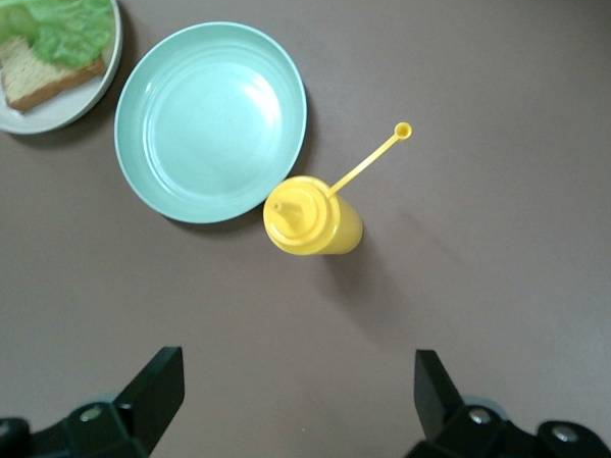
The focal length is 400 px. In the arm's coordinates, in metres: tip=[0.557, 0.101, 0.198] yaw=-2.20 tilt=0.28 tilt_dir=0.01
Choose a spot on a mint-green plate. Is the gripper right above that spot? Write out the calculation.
Mint-green plate: at (211, 111)
Going straight down, the gripper lands at: (353, 304)
Gap right in the image ≈ -0.142 m
Gap up in the image ≈ 0.191 m
Image right, in the arm's axes = (cos(yaw), sin(yaw)) = (cos(-2.20), sin(-2.20)) = (-0.589, -0.808)
Image up, in the arm's axes = (-sin(yaw), cos(yaw)) = (0.808, -0.589)
Move = gap right · image right + gap up · image up = -0.142 · (-0.589, -0.808) + 0.191 · (0.808, -0.589) = (0.238, 0.002) m
New position = tip + move = (0.557, 0.101) + (0.238, 0.002) = (0.795, 0.103) m
Distance to move = √(0.238² + 0.002²) = 0.238 m
Lined up (within 0.02 m)? 0.238 ≥ 0.02, so no
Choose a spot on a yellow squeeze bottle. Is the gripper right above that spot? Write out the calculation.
Yellow squeeze bottle: at (309, 220)
Going straight down, the gripper lands at: (353, 304)
Gap right in the image ≈ -0.008 m
Gap up in the image ≈ 0.062 m
Image right, in the arm's axes = (cos(yaw), sin(yaw)) = (cos(-2.20), sin(-2.20)) = (-0.589, -0.808)
Image up, in the arm's axes = (-sin(yaw), cos(yaw)) = (0.808, -0.589)
Move = gap right · image right + gap up · image up = -0.008 · (-0.589, -0.808) + 0.062 · (0.808, -0.589) = (0.055, -0.030) m
New position = tip + move = (0.557, 0.101) + (0.055, -0.030) = (0.612, 0.071) m
Distance to move = √(0.055² + (-0.030)²) = 0.063 m
Lined up (within 0.02 m)? 0.063 ≥ 0.02, so no
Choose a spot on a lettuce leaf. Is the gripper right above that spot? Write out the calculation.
Lettuce leaf: at (57, 8)
Going straight down, the gripper lands at: (353, 304)
Gap right in the image ≈ -0.293 m
Gap up in the image ≈ 0.297 m
Image right, in the arm's axes = (cos(yaw), sin(yaw)) = (cos(-2.20), sin(-2.20)) = (-0.589, -0.808)
Image up, in the arm's axes = (-sin(yaw), cos(yaw)) = (0.808, -0.589)
Move = gap right · image right + gap up · image up = -0.293 · (-0.589, -0.808) + 0.297 · (0.808, -0.589) = (0.413, 0.062) m
New position = tip + move = (0.557, 0.101) + (0.413, 0.062) = (0.970, 0.163) m
Distance to move = √(0.413² + 0.062²) = 0.418 m
Lined up (within 0.02 m)? 0.418 ≥ 0.02, so no
